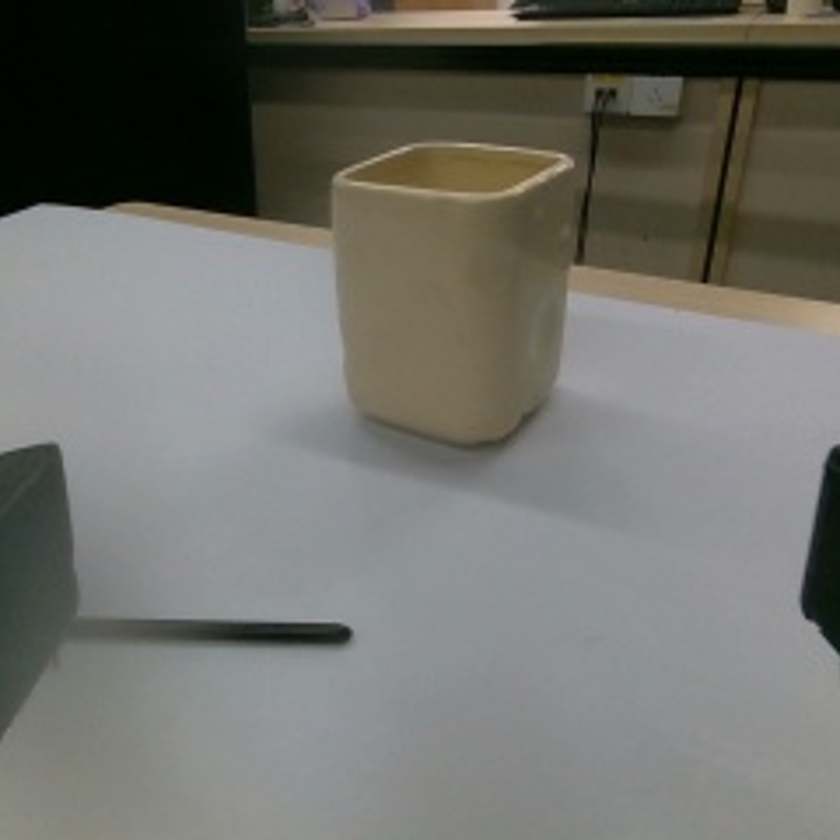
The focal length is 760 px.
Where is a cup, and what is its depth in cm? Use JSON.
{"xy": [449, 211], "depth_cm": 27.1}
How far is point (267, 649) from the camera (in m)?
0.237
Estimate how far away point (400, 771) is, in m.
0.198
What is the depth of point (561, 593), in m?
0.250
